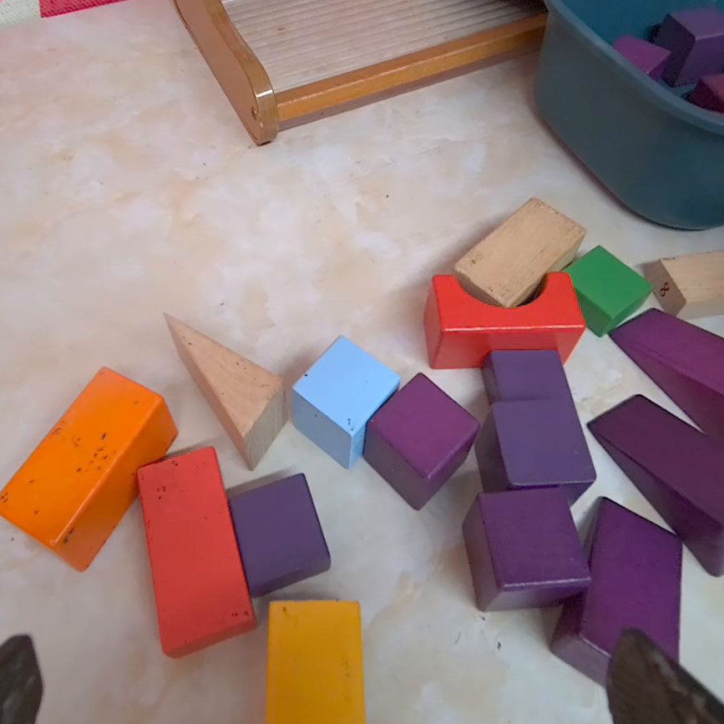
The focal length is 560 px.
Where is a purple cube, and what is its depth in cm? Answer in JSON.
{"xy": [635, 554], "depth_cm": 19.0}
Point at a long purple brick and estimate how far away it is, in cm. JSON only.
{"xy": [719, 502], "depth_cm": 19.2}
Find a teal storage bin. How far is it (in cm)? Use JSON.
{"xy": [696, 168], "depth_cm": 25.2}
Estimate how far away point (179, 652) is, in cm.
18.0
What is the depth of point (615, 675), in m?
0.09
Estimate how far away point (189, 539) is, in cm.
19.2
